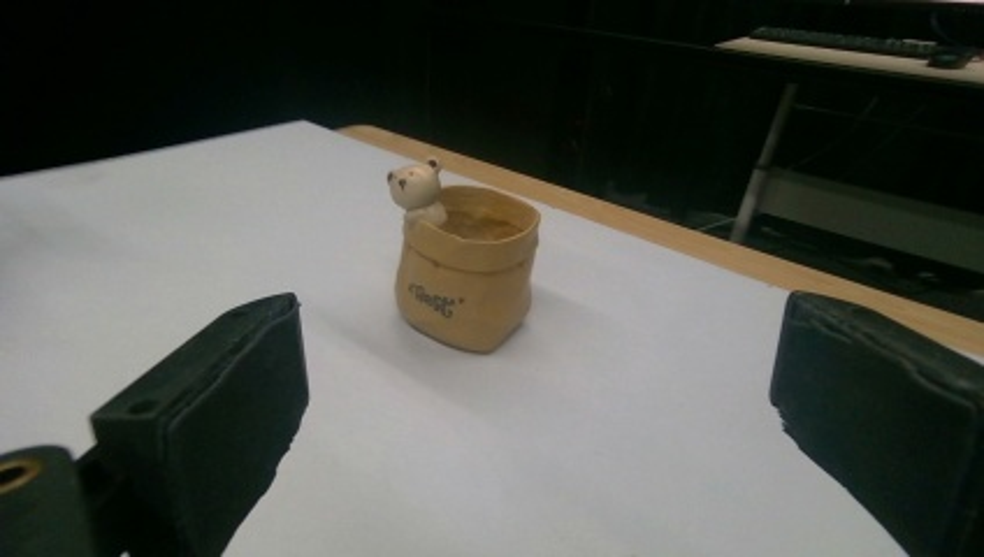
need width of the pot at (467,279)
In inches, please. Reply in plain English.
Probably around 3.0 inches.

